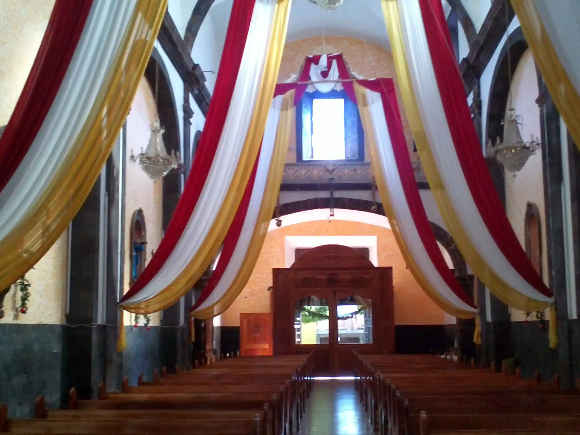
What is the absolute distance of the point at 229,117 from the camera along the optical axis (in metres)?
6.76

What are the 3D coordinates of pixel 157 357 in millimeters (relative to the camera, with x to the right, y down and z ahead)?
(-2274, 2421, 12063)

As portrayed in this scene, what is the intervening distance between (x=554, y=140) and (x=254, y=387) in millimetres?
5310

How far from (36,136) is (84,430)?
1857 mm

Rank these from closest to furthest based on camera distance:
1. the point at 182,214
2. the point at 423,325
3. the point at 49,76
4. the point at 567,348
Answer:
the point at 49,76
the point at 182,214
the point at 567,348
the point at 423,325

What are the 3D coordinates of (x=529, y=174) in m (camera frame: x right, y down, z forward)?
(3.92, -0.71, 11.34)

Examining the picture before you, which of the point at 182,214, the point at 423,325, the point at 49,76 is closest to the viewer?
the point at 49,76

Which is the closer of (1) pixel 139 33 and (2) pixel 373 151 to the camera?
(1) pixel 139 33

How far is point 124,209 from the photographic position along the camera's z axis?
33.5ft

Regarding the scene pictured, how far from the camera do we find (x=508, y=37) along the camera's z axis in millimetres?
11094

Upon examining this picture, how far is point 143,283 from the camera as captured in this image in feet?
22.5

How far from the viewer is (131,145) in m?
11.0

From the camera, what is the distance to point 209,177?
6637mm

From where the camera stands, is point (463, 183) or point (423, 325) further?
point (423, 325)

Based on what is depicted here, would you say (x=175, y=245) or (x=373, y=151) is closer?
(x=175, y=245)

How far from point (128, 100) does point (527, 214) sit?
8.33 meters

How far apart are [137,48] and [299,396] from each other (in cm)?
606

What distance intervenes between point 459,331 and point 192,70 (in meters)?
8.26

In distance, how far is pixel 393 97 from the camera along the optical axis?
32.2ft

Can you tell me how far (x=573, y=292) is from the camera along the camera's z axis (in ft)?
28.3

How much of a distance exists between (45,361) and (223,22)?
9953 mm

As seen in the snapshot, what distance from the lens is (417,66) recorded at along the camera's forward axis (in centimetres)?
675

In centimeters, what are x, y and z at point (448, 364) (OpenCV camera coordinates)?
(256, 238, 1115)
